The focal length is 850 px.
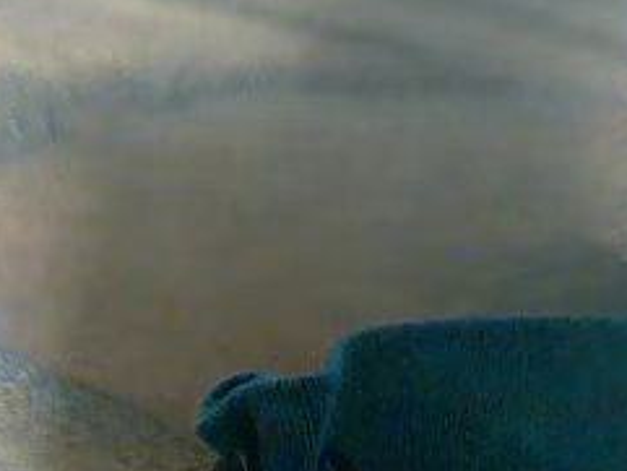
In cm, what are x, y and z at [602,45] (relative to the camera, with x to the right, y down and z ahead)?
(5.0, -3.3, 14.6)

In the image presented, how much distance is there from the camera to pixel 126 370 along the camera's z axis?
0.129 metres

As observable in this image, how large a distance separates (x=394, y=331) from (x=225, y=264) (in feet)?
0.093

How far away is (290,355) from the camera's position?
0.132 m

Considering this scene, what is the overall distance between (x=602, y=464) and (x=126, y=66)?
0.099 metres

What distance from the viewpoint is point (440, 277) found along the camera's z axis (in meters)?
0.136

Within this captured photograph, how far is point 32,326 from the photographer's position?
12.8 centimetres

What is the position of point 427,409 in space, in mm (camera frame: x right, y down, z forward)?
(17, 26, 131)

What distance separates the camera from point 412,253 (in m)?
0.136

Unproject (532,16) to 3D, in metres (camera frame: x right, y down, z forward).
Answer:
(0.037, -0.038, 0.145)

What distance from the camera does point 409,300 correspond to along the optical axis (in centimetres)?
13.5

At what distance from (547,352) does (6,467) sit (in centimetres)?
8.4

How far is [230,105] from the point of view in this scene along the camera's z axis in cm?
13.7

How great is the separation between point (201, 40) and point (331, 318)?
5.0cm

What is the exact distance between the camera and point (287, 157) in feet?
0.448

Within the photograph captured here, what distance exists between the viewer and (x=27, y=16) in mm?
135

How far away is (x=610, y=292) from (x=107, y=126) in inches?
3.36
